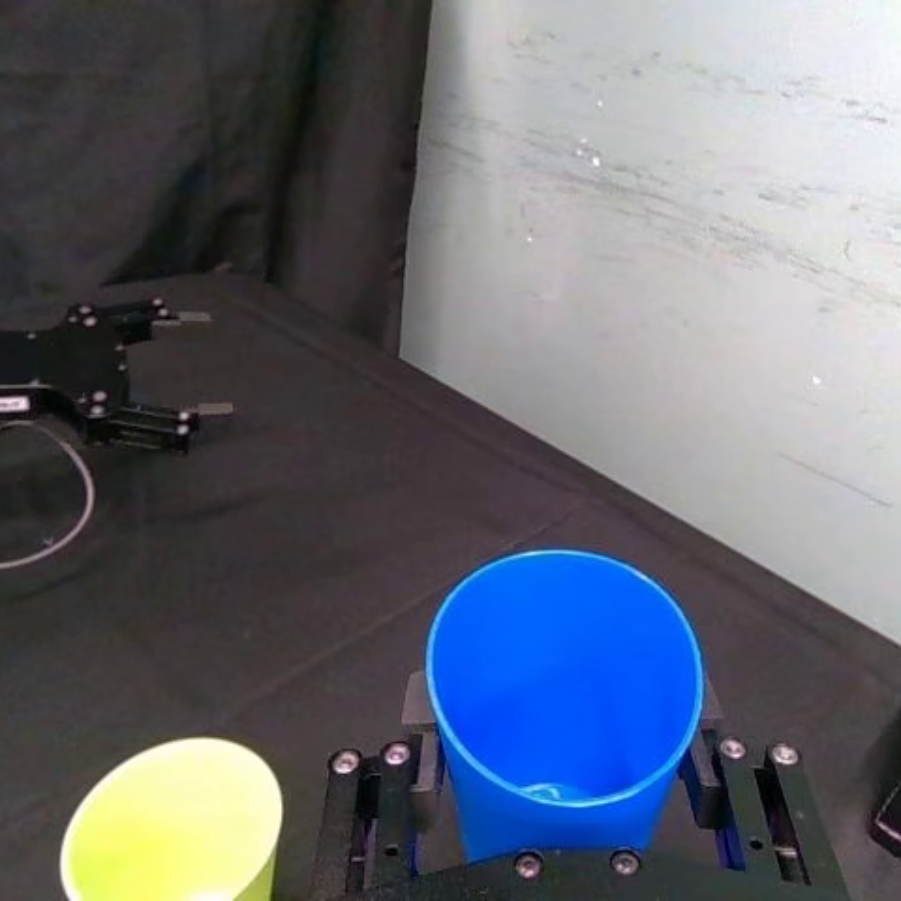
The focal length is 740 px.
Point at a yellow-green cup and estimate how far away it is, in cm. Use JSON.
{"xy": [179, 824], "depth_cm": 26.4}
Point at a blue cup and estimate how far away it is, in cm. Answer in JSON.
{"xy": [564, 657], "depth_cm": 18.2}
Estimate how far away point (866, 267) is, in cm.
65.2
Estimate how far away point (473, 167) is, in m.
0.952
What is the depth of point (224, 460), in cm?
54.8
